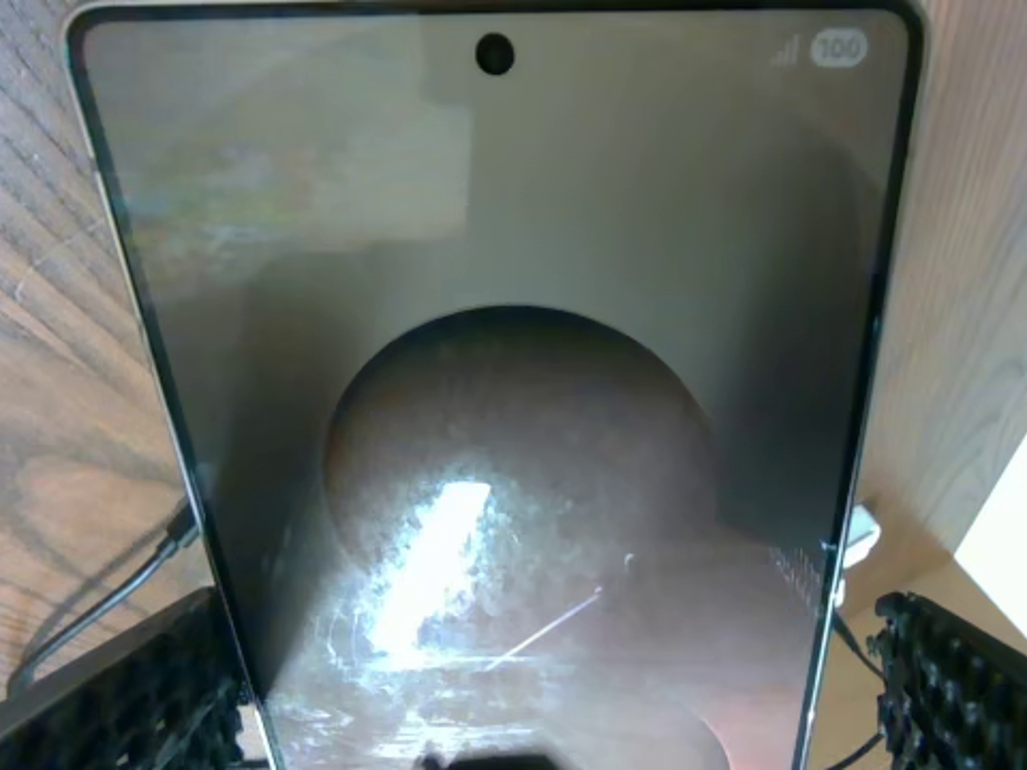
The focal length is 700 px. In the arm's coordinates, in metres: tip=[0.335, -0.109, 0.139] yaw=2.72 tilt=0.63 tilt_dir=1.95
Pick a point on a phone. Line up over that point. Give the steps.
Phone: pixel (503, 223)
Spot straight below the gripper: (575, 631)
Error right in the image ~ 0.003 m
Error up in the image ~ 0.053 m
Image right, in the arm's axes = (cos(yaw), sin(yaw)) = (cos(2.72), sin(2.72)) = (-0.912, 0.409)
Image up, in the arm's axes = (-sin(yaw), cos(yaw)) = (-0.409, -0.912)
Move = error right * image right + error up * image up = 0.003 * (-0.912, 0.409) + 0.053 * (-0.409, -0.912) = (-0.024, -0.047) m
New position = tip + move = (0.335, -0.109) + (-0.024, -0.047) = (0.311, -0.156) m
Distance to move = sqrt((-0.024)**2 + (-0.047)**2) = 0.053 m
Lined up already (within 0.02 m)? 0.053 >= 0.02, so no
